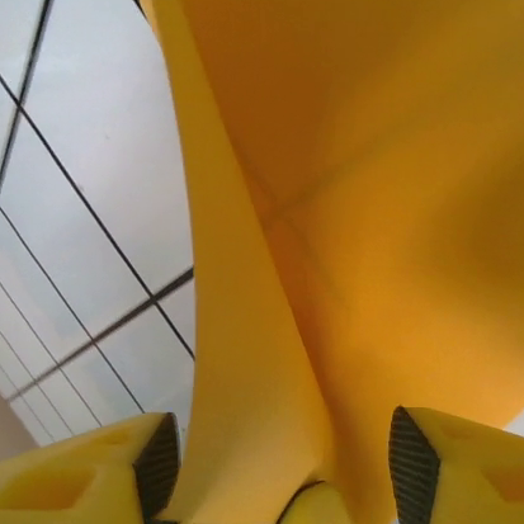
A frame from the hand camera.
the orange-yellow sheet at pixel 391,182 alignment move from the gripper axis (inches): right by 0.9, then up by 1.4
